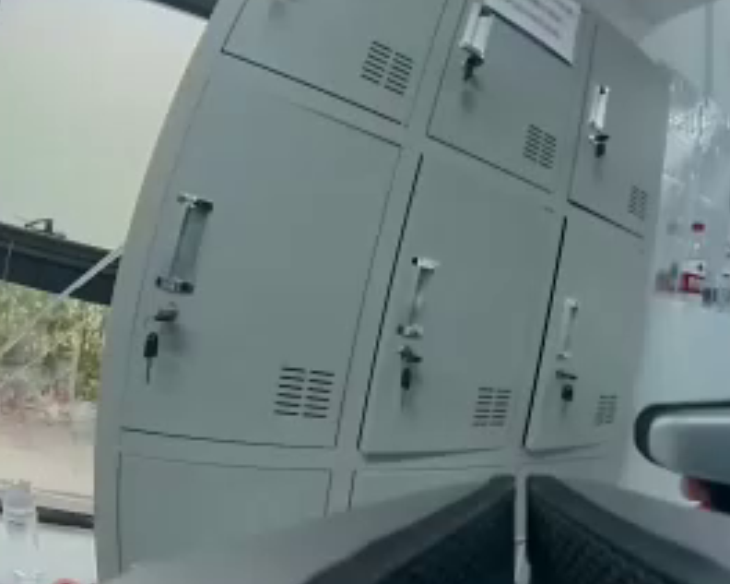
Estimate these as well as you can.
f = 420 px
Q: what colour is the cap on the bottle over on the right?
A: The bottle's cap is red.
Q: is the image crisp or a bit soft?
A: It's a bit soft, with fine detail blurred.
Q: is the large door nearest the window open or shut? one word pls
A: Shut
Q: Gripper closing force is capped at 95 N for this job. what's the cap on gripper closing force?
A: 95 N
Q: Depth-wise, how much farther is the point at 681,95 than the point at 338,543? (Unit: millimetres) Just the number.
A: 720
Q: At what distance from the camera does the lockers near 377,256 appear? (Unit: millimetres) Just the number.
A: 565
